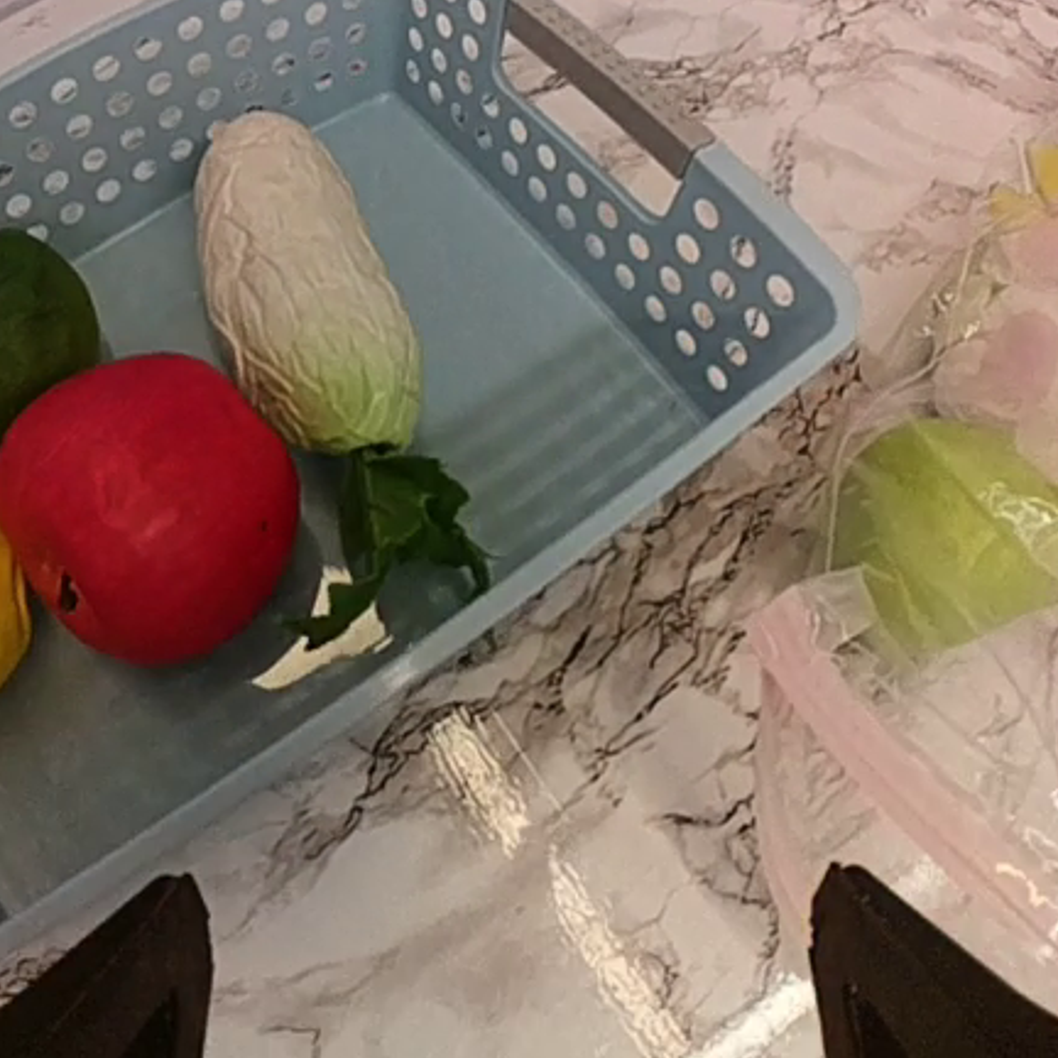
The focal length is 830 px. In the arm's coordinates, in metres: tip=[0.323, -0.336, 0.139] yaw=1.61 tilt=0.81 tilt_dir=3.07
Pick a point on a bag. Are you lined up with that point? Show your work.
Bag: pixel (1017, 672)
Spot straight below the gripper: (459, 864)
Gap right in the picture: about 0.195 m
Gap up in the picture: about 0.046 m
Picture right, in the arm's axes = (cos(yaw), sin(yaw)) = (cos(1.61), sin(1.61)) = (-0.039, 0.999)
Picture up, in the arm's axes = (-sin(yaw), cos(yaw)) = (-0.999, -0.039)
Move = gap right * picture right + gap up * picture up = 0.195 * (-0.039, 0.999) + 0.046 * (-0.999, -0.039) = (-0.054, 0.193) m
Goal = tip + move = (0.323, -0.336) + (-0.054, 0.193) = (0.269, -0.143) m
Length of the move = sqrt((-0.054)^2 + 0.193^2) = 0.200 m
Lined up (within 0.02 m)? 0.200 >= 0.02, so no
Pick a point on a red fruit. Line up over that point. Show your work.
Red fruit: pixel (140, 483)
Spot straight below the gripper: (459, 864)
Gap right in the picture: about -0.072 m
Gap up in the picture: about 0.080 m
Picture right, in the arm's axes = (cos(yaw), sin(yaw)) = (cos(1.61), sin(1.61)) = (-0.039, 0.999)
Picture up, in the arm's axes = (-sin(yaw), cos(yaw)) = (-0.999, -0.039)
Move = gap right * picture right + gap up * picture up = -0.072 * (-0.039, 0.999) + 0.080 * (-0.999, -0.039) = (-0.077, -0.075) m
Goal = tip + move = (0.323, -0.336) + (-0.077, -0.075) = (0.246, -0.411) m
Length of the move = sqrt((-0.077)^2 + (-0.075)^2) = 0.107 m
Lined up before the move (within 0.02 m)? 0.107 >= 0.02, so no
